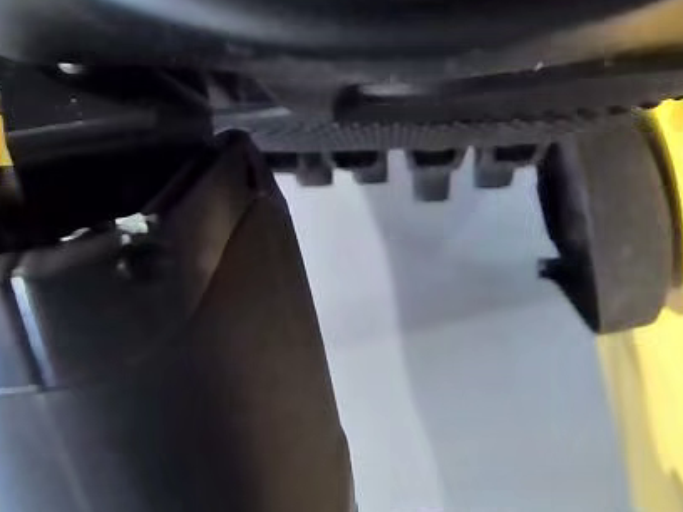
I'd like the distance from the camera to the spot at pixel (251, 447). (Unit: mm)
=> Around 68 millimetres.
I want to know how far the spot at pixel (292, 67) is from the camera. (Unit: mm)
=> About 59 millimetres from the camera.
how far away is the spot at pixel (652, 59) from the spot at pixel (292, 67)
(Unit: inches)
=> Looks like 1.8 inches.
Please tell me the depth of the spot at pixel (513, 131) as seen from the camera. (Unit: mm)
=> It's 82 millimetres away.
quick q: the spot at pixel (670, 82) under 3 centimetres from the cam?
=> No
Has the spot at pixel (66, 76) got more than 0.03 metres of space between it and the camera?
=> Yes
